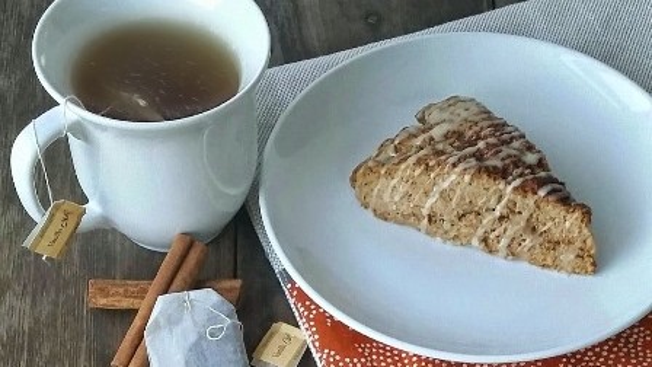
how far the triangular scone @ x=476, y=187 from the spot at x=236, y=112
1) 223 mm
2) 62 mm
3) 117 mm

3

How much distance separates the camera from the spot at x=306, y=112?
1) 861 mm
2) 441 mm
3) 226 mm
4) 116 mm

1

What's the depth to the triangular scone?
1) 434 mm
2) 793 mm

2

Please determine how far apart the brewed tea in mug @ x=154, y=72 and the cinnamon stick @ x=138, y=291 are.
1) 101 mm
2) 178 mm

1

